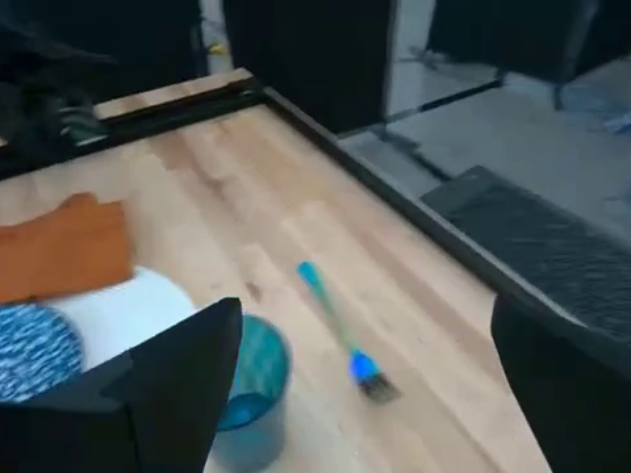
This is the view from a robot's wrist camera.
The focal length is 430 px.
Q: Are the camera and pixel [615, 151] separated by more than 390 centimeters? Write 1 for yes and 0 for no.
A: 0
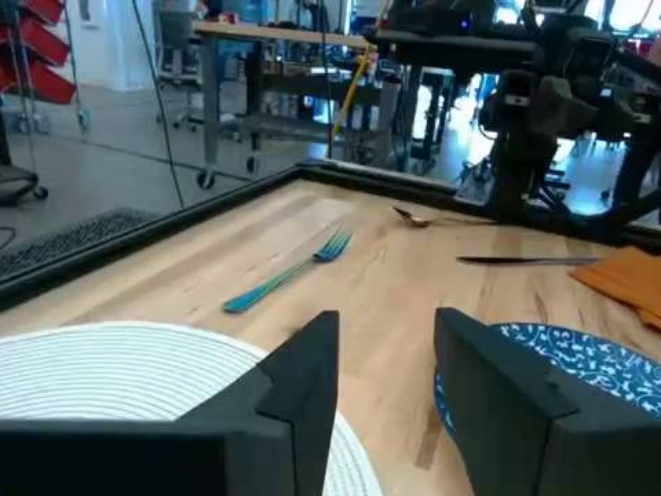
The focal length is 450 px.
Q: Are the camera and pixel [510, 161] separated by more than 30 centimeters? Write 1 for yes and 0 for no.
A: 1
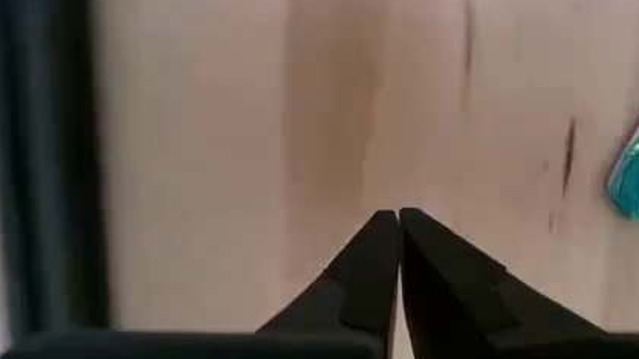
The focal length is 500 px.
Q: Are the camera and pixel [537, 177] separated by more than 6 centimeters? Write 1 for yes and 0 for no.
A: 1
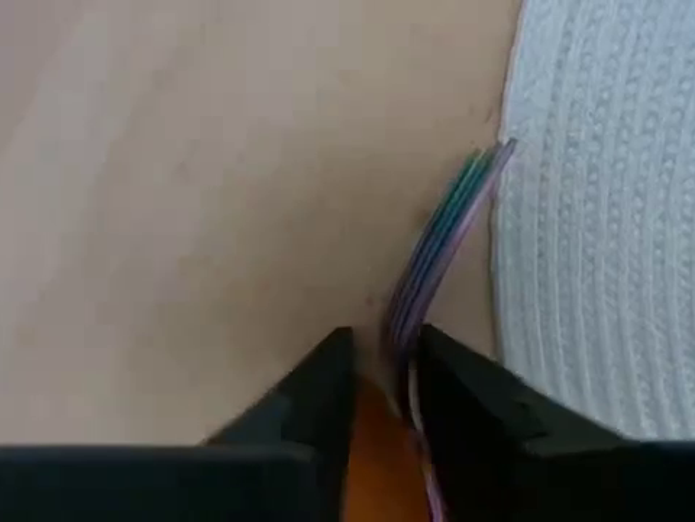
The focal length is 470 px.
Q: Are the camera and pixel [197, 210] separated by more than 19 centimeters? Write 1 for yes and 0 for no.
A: 0
